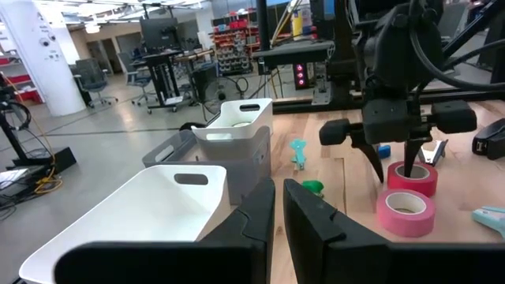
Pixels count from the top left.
### Counting everything to the gripper's left as seen by the camera, is the red roll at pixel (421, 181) one of the things counted?
No

### If this photo were printed and then turned round through a full circle, which side would the red roll be on, right or left?
Right

### Suppose the planner mirrors the frame horizontally. Which side, left or right, holds the tape?
Left

